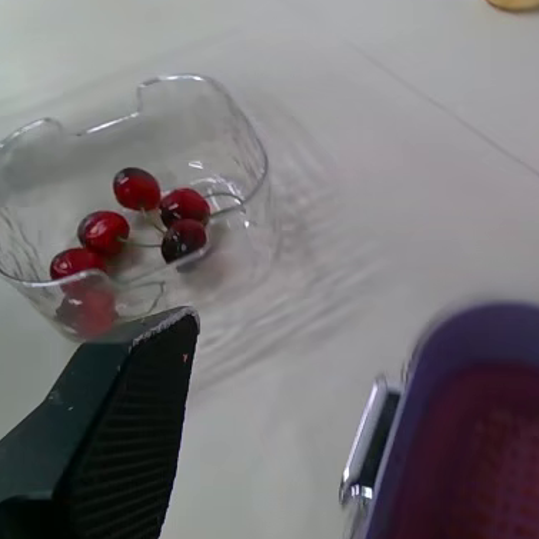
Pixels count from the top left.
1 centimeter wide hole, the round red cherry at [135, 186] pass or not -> no
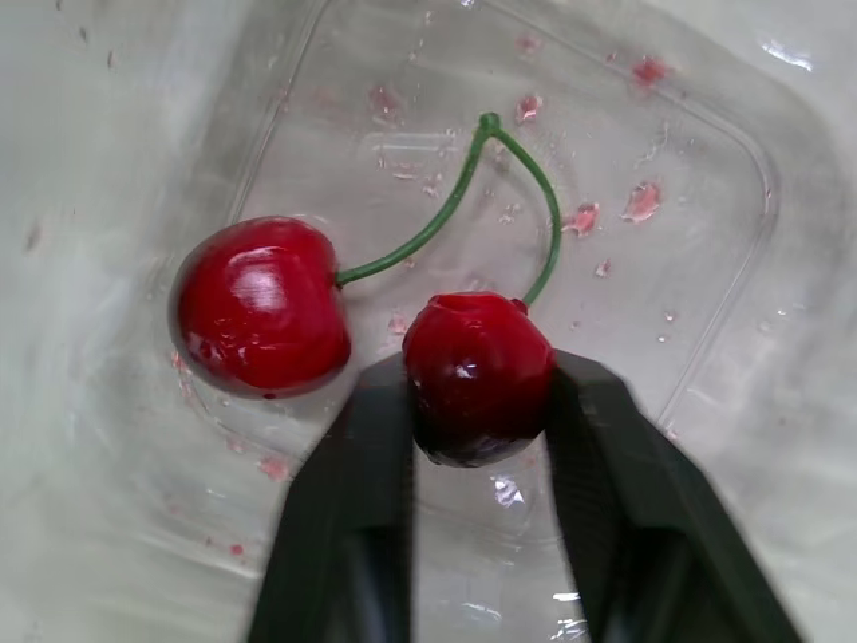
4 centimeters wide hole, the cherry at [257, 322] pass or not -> yes
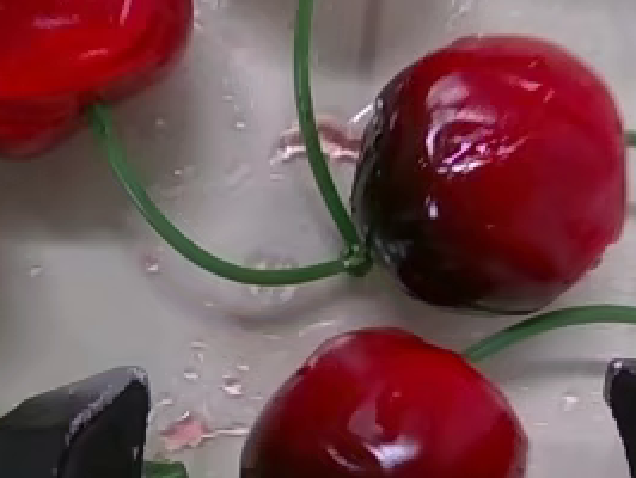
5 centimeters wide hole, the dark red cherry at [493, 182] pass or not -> yes
